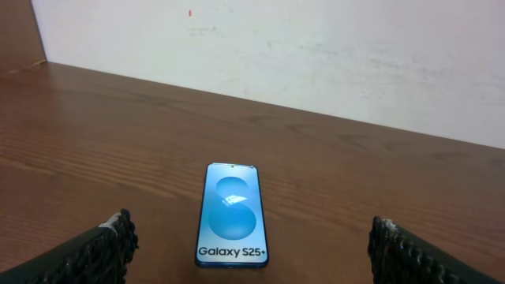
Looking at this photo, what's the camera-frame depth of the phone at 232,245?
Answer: The depth of the phone at 232,245 is 26.8 cm.
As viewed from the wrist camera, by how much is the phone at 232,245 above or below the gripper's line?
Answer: The up/down offset of the phone at 232,245 from the tool axis, in the gripper's own frame, is 14.3 cm down.
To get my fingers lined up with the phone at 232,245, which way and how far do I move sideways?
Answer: Lining my fingers up with the phone at 232,245 takes a sideways move of 2.2 cm to the left.
